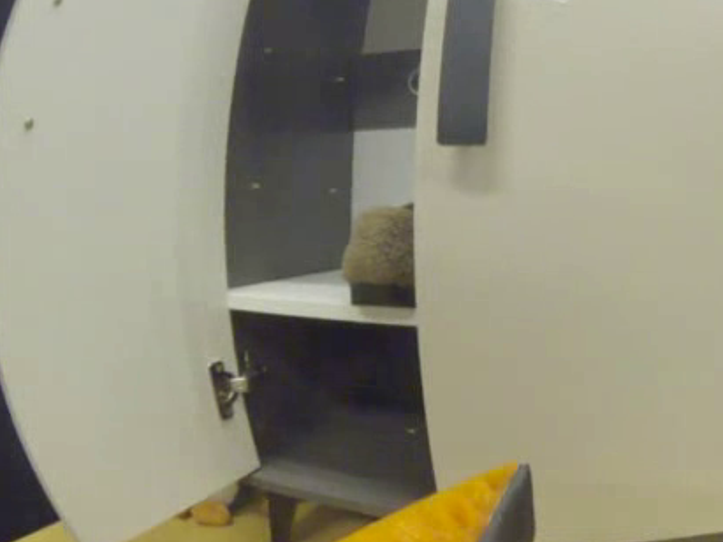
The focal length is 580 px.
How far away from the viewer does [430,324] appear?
397 mm

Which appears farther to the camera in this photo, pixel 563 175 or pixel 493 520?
pixel 563 175

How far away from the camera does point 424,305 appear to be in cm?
39.7

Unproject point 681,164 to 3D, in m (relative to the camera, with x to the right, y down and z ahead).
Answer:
(0.202, -0.080, 0.313)

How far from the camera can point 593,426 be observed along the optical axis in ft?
1.18

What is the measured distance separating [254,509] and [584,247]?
583 millimetres

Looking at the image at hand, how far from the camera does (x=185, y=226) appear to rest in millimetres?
498

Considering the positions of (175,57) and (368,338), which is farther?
(368,338)

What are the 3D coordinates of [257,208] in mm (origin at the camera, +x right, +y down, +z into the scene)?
(-115, -70, 595)

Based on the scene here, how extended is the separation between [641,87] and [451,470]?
1.138 ft

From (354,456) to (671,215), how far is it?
42.7cm

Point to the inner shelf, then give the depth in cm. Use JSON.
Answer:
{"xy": [319, 298], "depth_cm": 51.5}

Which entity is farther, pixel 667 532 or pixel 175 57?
pixel 175 57

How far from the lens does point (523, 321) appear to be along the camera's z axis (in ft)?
1.21

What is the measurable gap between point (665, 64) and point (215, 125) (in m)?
0.40

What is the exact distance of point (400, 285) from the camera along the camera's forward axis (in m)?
0.43

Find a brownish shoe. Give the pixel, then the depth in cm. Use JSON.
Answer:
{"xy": [380, 247], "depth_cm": 42.7}

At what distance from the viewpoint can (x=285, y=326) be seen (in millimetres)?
636

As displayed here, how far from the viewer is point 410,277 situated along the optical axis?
426mm
